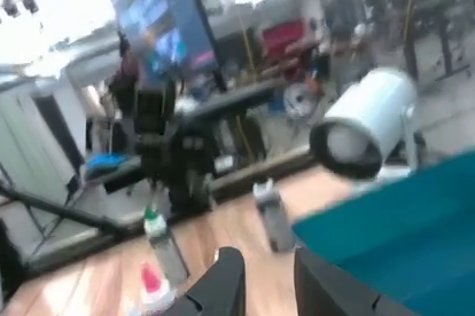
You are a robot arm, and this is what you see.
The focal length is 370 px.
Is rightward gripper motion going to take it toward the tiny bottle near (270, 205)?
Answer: yes
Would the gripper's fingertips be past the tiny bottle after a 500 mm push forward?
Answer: yes
